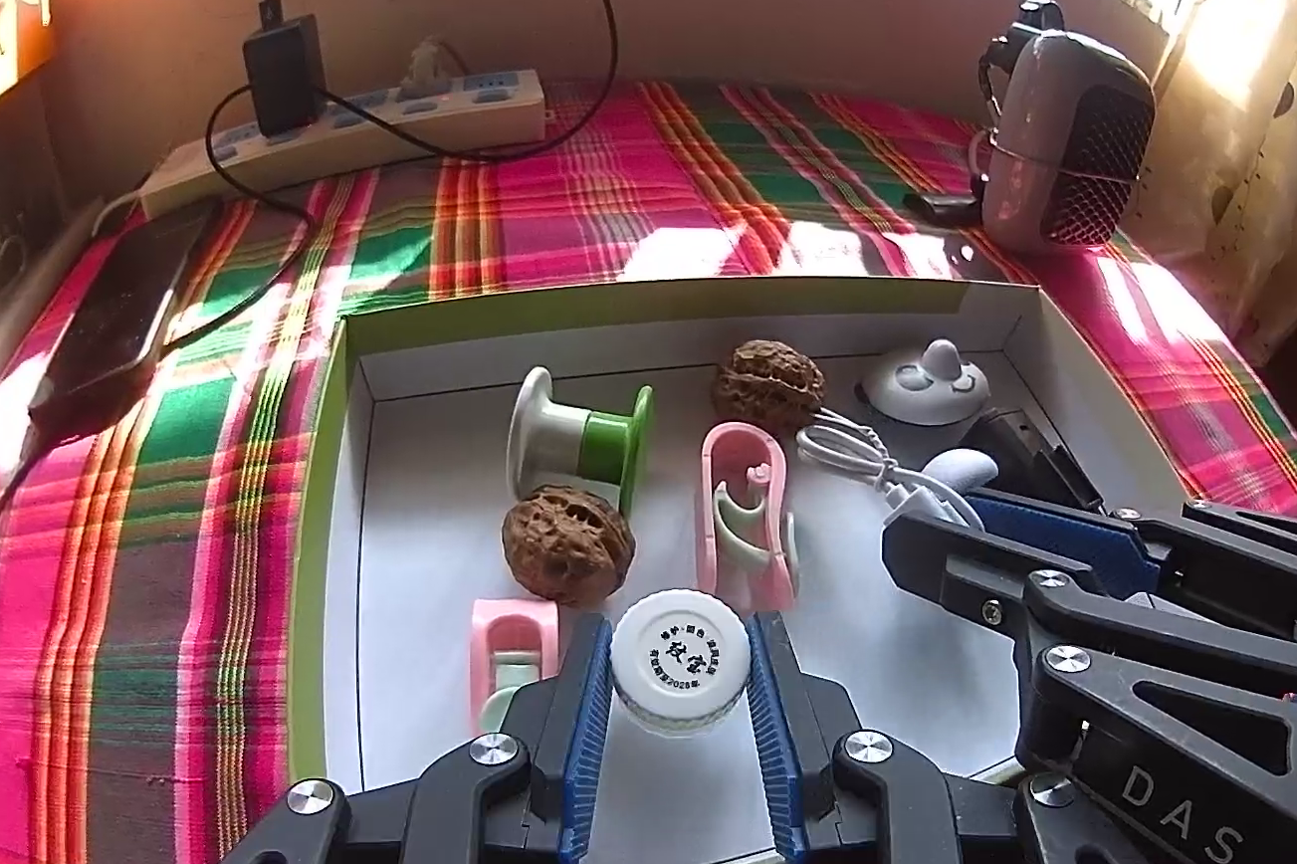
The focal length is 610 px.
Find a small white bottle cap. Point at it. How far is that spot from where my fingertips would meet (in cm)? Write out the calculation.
Where the fingertips would meet: at (674, 633), depth ≈ 13.1 cm
Small white bottle cap: at (678, 649), depth ≈ 11.0 cm
Forward = object depth - fingertip depth = 11.0 - 13.1 = -2.1 cm
Right of the fingertips ≈ 0.1 cm
Down from the fingertips ≈ -0.2 cm
Distance = √(forward² + right² + down²) = √((-2.1)² + 0.1² + (-0.2)²) = 2.1 cm
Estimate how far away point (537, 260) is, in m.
0.23
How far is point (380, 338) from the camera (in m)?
0.16
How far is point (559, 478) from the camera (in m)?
0.14
